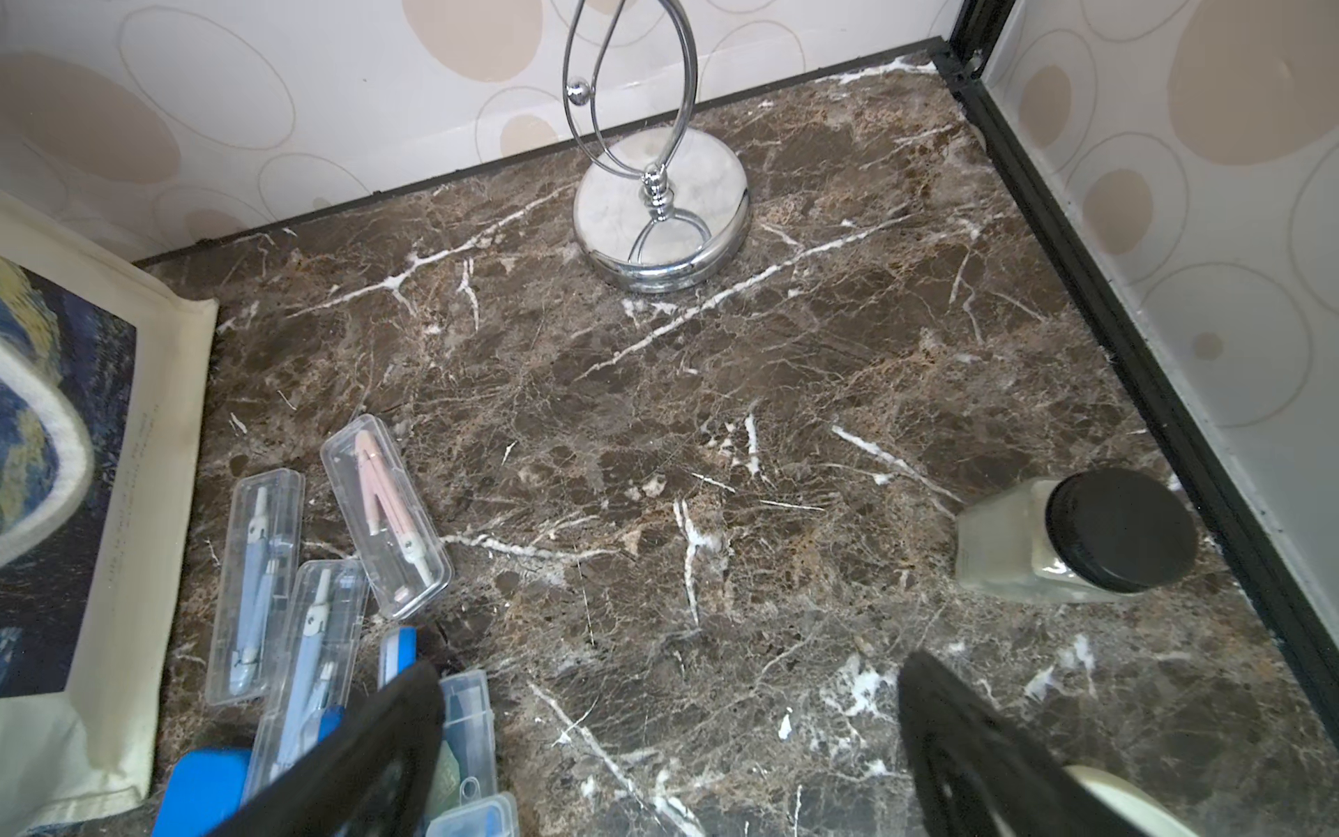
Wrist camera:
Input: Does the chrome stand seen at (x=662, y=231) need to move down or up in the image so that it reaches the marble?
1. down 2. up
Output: 1
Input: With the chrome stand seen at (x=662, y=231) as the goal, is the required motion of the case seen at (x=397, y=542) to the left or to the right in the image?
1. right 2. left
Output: 1
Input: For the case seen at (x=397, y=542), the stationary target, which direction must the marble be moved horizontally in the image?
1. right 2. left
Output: 2
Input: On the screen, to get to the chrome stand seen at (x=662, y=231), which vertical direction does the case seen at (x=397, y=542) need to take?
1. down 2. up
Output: 2
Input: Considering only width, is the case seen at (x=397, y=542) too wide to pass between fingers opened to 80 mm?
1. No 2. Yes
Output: 1
